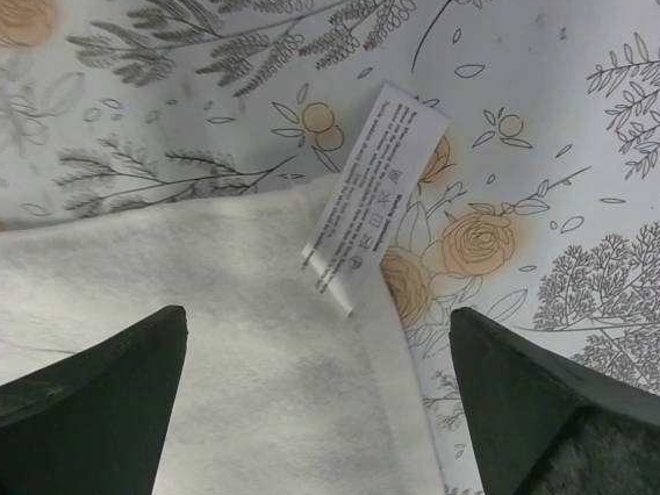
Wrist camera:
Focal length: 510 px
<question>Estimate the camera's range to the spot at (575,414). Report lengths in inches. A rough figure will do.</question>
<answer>3 inches</answer>
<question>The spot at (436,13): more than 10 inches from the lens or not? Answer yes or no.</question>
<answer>no</answer>
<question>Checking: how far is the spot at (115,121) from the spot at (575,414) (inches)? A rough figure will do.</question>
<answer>6 inches</answer>
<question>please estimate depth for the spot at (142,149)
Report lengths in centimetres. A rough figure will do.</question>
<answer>18 centimetres</answer>
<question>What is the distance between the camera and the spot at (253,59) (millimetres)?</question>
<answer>163 millimetres</answer>
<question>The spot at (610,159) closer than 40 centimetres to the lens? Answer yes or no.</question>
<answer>yes</answer>
